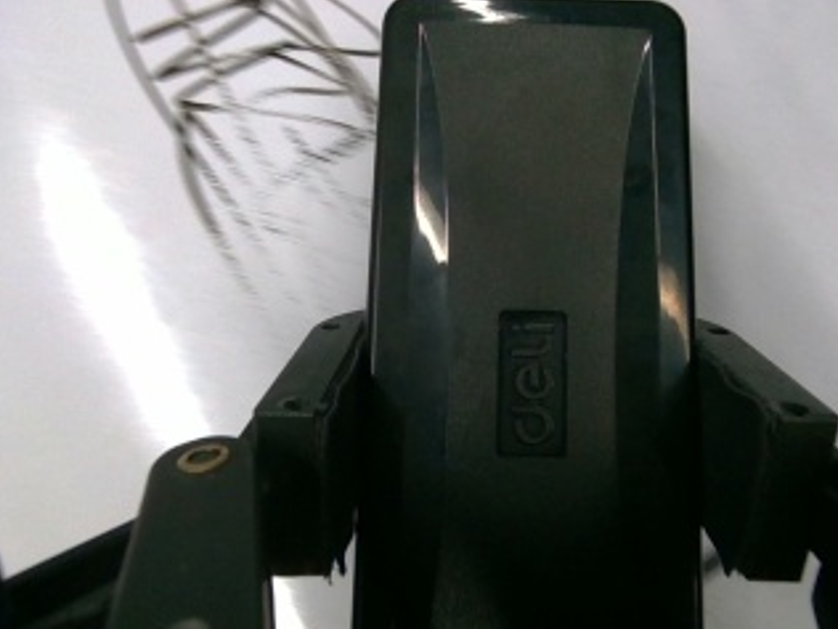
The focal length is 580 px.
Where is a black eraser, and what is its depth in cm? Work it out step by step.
Position in the image: (531, 322)
Edge pixels: (369, 310), (690, 310)
Apparent span = 690 - 369 = 321 px
Actual span ≈ 4.3 cm
Depth = focal length · actual span / apparent span = 580 · 4.3 / 321 = 7.8 cm
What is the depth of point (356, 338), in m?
0.082
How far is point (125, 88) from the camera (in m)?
0.116
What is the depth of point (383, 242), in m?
0.078
